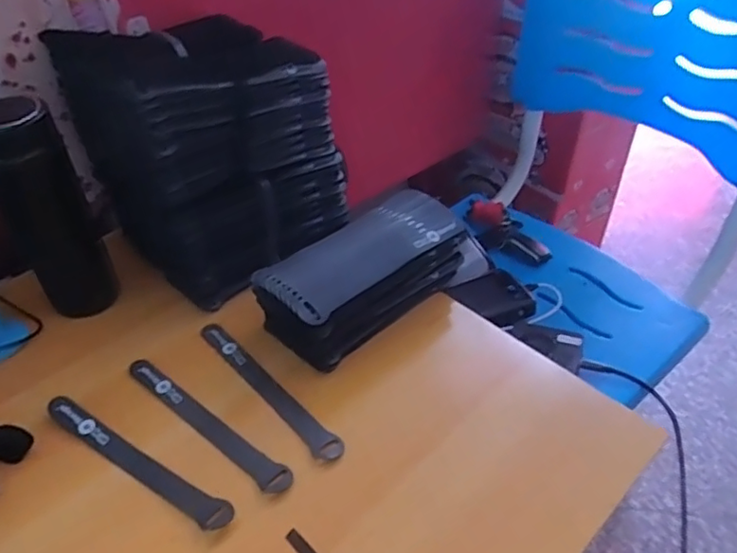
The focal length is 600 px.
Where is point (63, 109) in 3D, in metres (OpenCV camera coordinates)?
(-0.330, -0.181, 0.649)

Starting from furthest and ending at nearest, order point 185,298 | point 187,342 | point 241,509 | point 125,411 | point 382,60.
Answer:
point 382,60
point 185,298
point 187,342
point 125,411
point 241,509

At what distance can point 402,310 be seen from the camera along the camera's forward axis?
59.7 centimetres

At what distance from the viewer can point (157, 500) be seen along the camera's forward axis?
0.461 m

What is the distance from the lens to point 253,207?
0.608m

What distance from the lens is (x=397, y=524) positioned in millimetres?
456

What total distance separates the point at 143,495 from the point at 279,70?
0.410 metres

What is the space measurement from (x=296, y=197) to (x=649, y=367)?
437mm

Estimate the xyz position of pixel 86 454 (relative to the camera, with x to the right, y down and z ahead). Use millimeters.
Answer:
(-229, 145, 488)

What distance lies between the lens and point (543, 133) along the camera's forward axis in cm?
117.0

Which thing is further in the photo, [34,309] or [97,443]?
[34,309]

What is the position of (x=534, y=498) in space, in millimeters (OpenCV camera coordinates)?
(129, 173, 466)

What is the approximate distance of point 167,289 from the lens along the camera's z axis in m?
0.662

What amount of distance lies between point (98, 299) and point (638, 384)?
0.575m

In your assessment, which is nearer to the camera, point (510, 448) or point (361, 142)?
point (510, 448)

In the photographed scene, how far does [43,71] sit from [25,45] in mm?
28

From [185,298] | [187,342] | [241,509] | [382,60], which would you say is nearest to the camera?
[241,509]

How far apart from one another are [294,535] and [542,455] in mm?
206

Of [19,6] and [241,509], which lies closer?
[241,509]

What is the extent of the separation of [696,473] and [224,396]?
2.901ft

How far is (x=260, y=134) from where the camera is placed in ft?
1.963

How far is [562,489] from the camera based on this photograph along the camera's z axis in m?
0.466

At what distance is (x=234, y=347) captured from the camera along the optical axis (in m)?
0.571
